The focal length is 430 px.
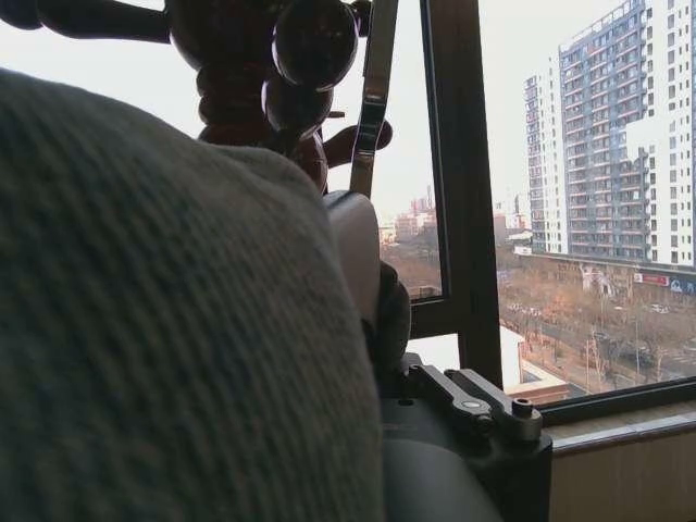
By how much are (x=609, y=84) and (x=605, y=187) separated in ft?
1.01

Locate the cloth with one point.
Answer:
[163, 315]

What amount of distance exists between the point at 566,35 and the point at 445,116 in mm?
440

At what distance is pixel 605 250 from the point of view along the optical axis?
4.372 feet

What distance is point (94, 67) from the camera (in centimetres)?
109.1

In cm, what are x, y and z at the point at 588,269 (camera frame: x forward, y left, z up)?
(133.2, -77.0, -1.9)

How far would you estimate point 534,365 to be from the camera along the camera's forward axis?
1347mm

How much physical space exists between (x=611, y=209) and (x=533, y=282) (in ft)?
1.11

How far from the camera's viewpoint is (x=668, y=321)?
139.5 centimetres

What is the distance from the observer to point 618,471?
3.921 ft

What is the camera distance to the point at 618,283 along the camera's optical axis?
53.28 inches

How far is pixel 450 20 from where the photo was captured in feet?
3.81

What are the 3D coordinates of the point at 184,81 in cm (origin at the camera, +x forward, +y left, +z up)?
(112.4, 43.0, 48.7)

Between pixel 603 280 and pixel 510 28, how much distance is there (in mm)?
816

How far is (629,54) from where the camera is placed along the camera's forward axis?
1.26 metres
